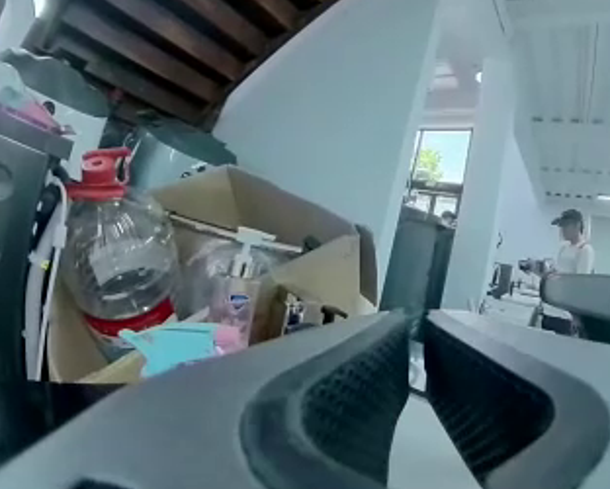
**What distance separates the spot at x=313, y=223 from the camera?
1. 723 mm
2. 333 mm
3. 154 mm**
1

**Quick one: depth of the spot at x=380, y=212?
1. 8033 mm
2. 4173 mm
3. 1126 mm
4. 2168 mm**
3

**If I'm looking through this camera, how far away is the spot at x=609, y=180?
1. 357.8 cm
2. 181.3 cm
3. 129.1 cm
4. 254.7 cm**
4

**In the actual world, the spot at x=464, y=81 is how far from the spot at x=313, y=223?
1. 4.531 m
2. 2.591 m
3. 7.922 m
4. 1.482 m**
2

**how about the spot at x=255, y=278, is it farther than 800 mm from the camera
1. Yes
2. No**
2

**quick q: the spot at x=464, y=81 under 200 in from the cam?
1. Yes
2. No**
1

